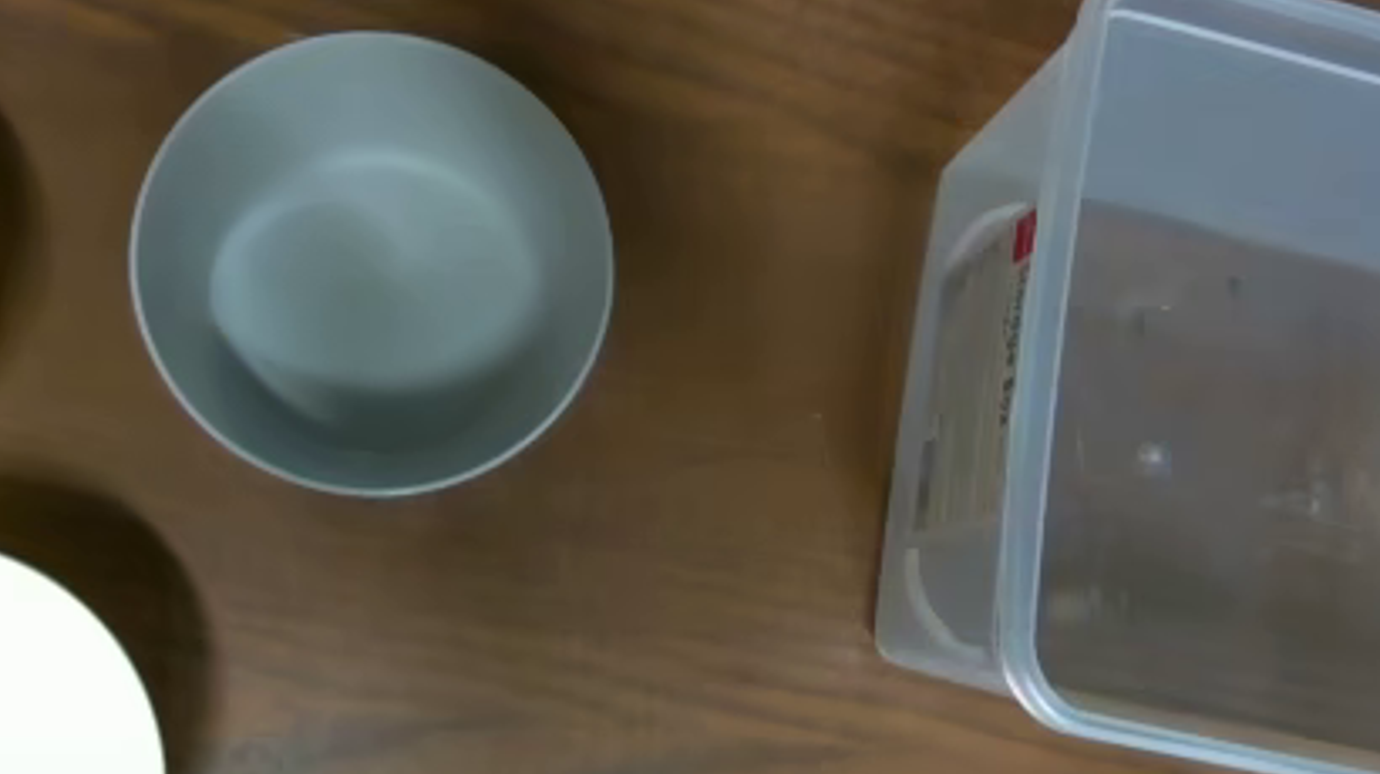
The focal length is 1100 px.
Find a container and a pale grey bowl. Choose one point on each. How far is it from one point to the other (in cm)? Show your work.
Container: at (1273, 301), depth ≈ 36.2 cm
Pale grey bowl: at (368, 217), depth ≈ 32.0 cm
Difference in the image plane ≈ 29.5 cm
Depth difference = 36.2 - 32.0 = 4.2 cm
Distance = √(difference in the image plane² + depth difference²) = √(29.5² + 4.2²) = 29.8 cm
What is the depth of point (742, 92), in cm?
34.4
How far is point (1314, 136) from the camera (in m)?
0.309
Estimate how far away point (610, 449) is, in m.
0.324
